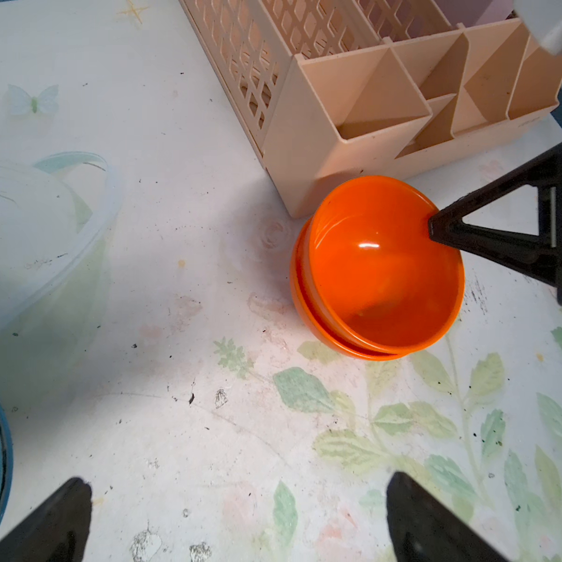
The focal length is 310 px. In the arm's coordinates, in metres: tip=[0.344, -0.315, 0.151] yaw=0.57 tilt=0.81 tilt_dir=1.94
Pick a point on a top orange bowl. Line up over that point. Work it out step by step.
Top orange bowl: at (385, 277)
Going straight down, the gripper lands at: (197, 436)
Error right in the image ≈ 0.133 m
Error up in the image ≈ 0.105 m
Image right, in the arm's axes = (cos(yaw), sin(yaw)) = (cos(0.57), sin(0.57)) = (0.842, 0.540)
Image up, in the arm's axes = (-sin(yaw), cos(yaw)) = (-0.540, 0.842)
Move = error right * image right + error up * image up = 0.133 * (0.842, 0.540) + 0.105 * (-0.540, 0.842) = (0.055, 0.160) m
Goal = tip + move = (0.344, -0.315) + (0.055, 0.160) = (0.399, -0.155) m
Distance to move = sqrt(0.055^2 + 0.160^2) = 0.169 m
Lined up already (within 0.02 m)? 0.169 >= 0.02, so no
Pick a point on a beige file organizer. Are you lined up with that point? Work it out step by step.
Beige file organizer: at (351, 104)
Going straight down, the gripper lands at: (197, 436)
Error right in the image ≈ 0.108 m
Error up in the image ≈ 0.236 m
Image right, in the arm's axes = (cos(yaw), sin(yaw)) = (cos(0.57), sin(0.57)) = (0.842, 0.540)
Image up, in the arm's axes = (-sin(yaw), cos(yaw)) = (-0.540, 0.842)
Move = error right * image right + error up * image up = 0.108 * (0.842, 0.540) + 0.236 * (-0.540, 0.842) = (-0.037, 0.257) m
Goal = tip + move = (0.344, -0.315) + (-0.037, 0.257) = (0.307, -0.058) m
Distance to move = sqrt((-0.037)^2 + 0.257^2) = 0.260 m
Lined up (within 0.02 m)? 0.260 >= 0.02, so no
